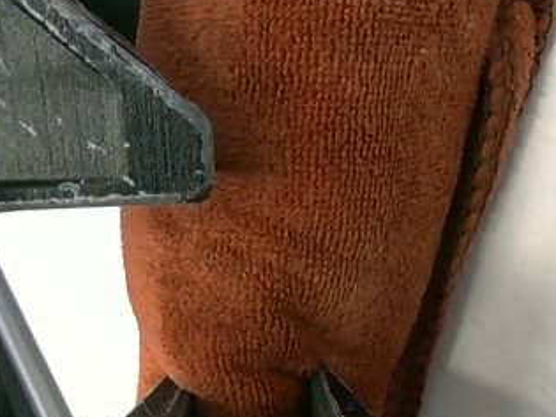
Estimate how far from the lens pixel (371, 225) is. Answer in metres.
0.122 metres.
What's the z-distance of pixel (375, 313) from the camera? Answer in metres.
0.129 metres.
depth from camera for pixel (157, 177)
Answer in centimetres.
10.5 centimetres.
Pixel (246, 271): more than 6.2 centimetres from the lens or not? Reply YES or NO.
YES.
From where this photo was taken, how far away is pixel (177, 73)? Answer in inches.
4.9 inches.
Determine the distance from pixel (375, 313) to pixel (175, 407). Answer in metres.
0.041 metres.
